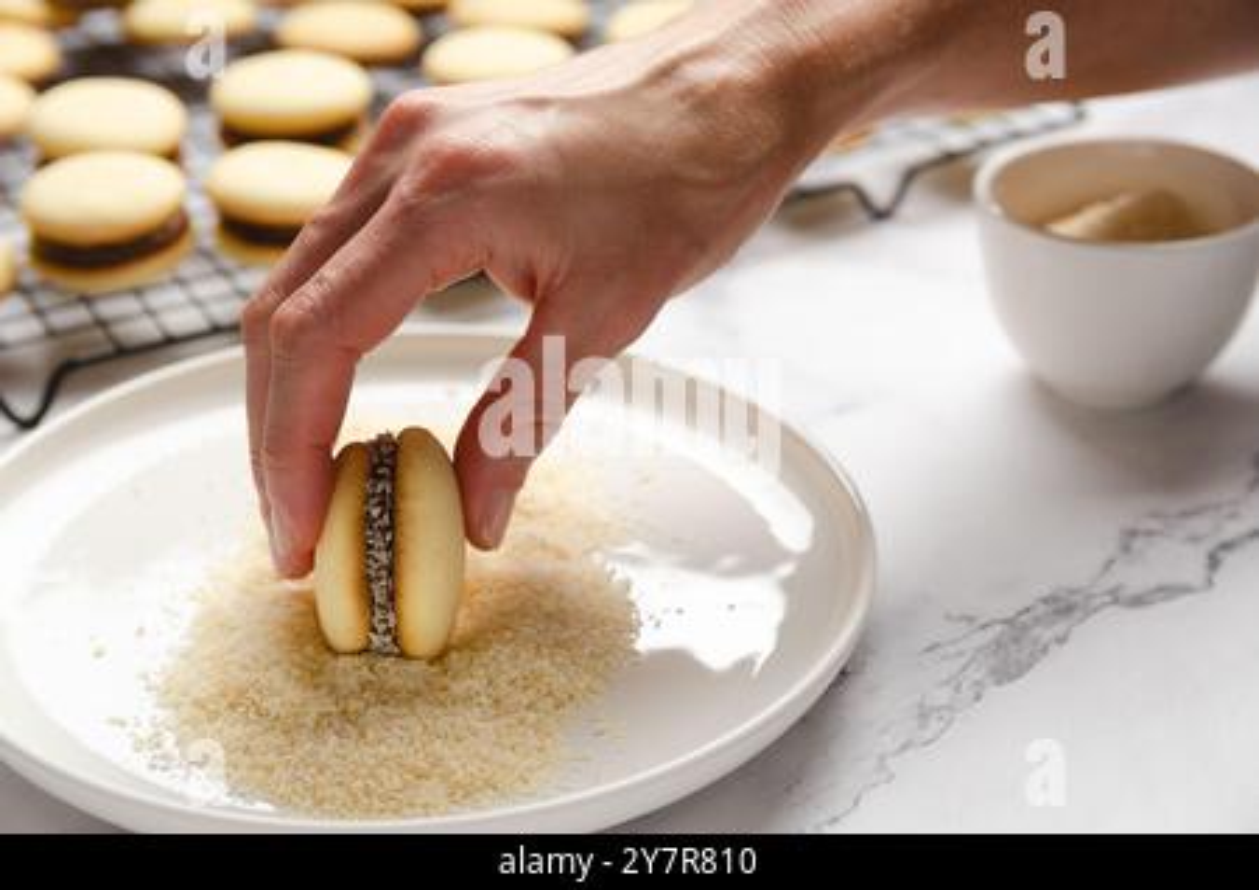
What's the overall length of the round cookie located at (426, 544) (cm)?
Roughly 5.1cm.
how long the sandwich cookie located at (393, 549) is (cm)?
Roughly 5.1cm.
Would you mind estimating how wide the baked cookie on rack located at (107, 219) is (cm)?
Roughly 4.8cm.
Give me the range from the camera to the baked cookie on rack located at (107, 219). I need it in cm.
Roughly 79.9cm.
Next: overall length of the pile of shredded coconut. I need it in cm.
Roughly 11.6cm.
